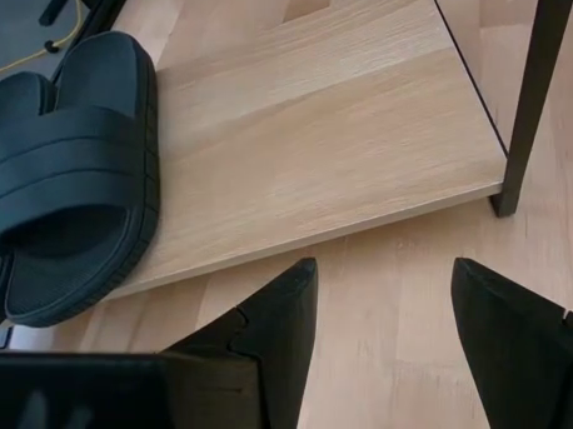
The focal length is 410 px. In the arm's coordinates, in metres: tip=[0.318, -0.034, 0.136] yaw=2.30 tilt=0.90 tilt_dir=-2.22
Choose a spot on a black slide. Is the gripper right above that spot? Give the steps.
Black slide: pixel (73, 161)
Going straight down, the gripper lands at: (417, 367)
Offset right in the picture ≈ -0.190 m
Offset up in the picture ≈ 0.110 m
Picture right, in the arm's axes = (cos(yaw), sin(yaw)) = (cos(2.30), sin(2.30)) = (-0.666, 0.746)
Picture up, in the arm's axes = (-sin(yaw), cos(yaw)) = (-0.746, -0.666)
Move = offset right × picture right + offset up × picture up = -0.190 × (-0.666, 0.746) + 0.110 × (-0.746, -0.666) = (0.044, -0.215) m
Target = tip + move = (0.318, -0.034) + (0.044, -0.215) = (0.362, -0.249) m
Distance to move = √(0.044² + (-0.215)²) = 0.219 m
Lined up (within 0.02 m)? 0.219 ≥ 0.02, so no
